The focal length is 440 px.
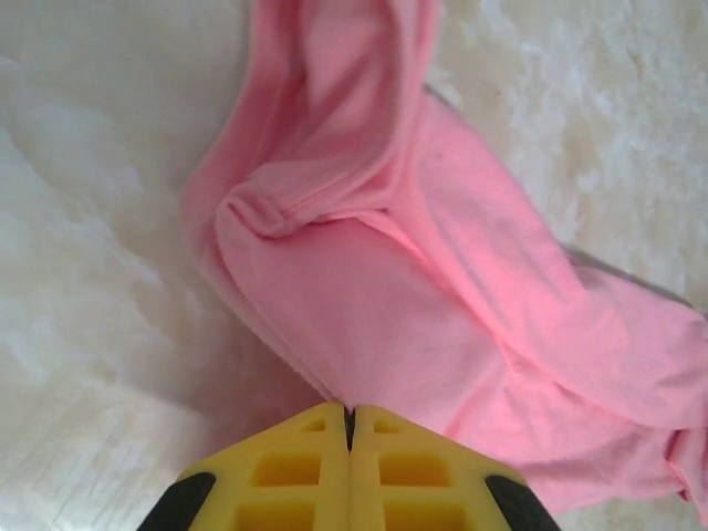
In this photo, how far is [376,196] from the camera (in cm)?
19.4

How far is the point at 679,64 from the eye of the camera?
13.70 inches

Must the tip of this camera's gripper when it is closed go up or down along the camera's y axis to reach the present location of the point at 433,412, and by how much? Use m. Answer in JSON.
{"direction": "down", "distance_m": 0.033}

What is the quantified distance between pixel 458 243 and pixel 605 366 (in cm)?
16.4

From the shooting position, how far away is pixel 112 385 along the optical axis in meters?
0.15

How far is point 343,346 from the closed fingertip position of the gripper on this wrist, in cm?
8.6

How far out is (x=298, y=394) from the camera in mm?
192

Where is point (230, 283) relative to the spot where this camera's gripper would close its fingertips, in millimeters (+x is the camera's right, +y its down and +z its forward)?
(-46, -29, 75)

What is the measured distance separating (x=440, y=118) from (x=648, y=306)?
0.754ft

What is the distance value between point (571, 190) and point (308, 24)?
201 mm

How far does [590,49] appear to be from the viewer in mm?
288

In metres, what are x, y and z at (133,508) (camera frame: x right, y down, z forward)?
(-0.080, 0.089, 0.160)

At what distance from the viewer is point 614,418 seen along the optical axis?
0.31m

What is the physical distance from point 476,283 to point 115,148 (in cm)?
17.3

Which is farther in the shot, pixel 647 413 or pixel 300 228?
pixel 647 413

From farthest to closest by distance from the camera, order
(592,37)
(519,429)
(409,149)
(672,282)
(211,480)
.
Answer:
(672,282) → (592,37) → (519,429) → (409,149) → (211,480)

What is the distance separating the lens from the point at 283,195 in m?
0.17

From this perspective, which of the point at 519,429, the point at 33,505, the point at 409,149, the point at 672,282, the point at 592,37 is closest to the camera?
the point at 33,505

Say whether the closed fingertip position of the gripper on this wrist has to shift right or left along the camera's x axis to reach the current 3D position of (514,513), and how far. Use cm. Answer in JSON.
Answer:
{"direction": "right", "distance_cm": 2.1}

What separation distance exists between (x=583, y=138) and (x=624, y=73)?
0.07m

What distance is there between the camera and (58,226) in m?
0.14

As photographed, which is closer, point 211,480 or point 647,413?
point 211,480

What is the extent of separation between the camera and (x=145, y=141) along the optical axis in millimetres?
157

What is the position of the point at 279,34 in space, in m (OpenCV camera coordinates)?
(-0.028, -0.096, 0.177)

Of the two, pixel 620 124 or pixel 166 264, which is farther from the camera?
pixel 620 124

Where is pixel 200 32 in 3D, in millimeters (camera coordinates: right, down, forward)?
(-56, -91, 165)

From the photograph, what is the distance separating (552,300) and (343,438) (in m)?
0.22
